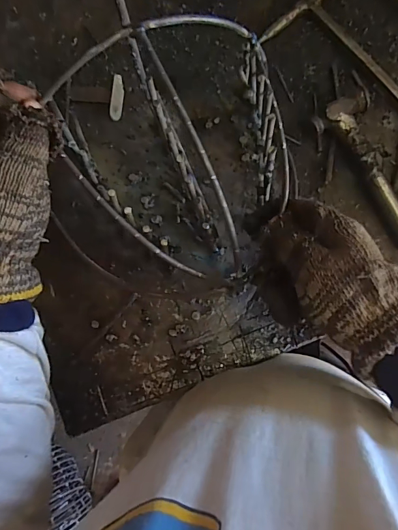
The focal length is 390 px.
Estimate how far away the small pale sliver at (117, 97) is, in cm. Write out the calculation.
Edges: (120, 75), (114, 121)
Physical size: about 5.0 cm
Size in pixels = sqrt((120 - 114)^2 + (121 - 75)^2) = 46 px
Distance from the camera = focal length * physical size / size in pixels = 390 * 5.0 / 46 = 42.4 cm
